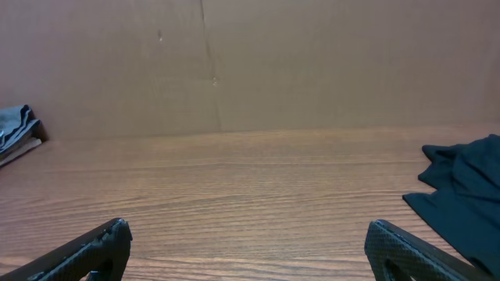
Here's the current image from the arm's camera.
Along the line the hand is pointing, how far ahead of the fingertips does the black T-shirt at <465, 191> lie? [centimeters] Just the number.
22
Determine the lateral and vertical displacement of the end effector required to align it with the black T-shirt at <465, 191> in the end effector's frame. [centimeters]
right by 30 / down by 14
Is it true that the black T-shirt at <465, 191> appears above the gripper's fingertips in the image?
yes
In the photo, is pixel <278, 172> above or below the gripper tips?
above
